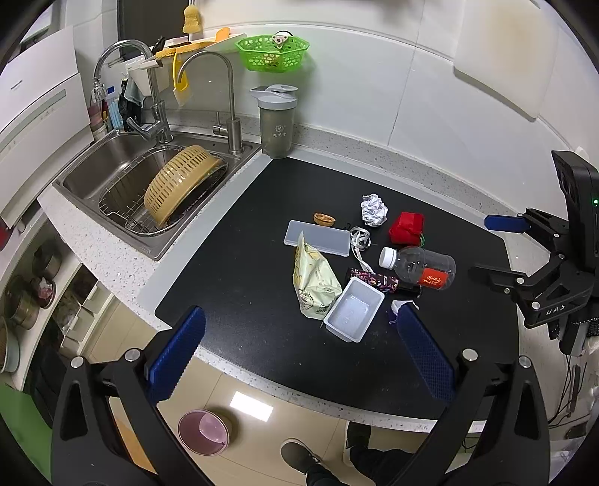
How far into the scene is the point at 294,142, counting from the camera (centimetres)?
57.9 centimetres

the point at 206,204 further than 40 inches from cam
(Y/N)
N

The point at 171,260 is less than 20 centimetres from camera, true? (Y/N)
N

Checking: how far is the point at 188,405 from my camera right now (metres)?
0.790 metres

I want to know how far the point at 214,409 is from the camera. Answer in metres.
0.800 metres

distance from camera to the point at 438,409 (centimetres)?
21.4 centimetres

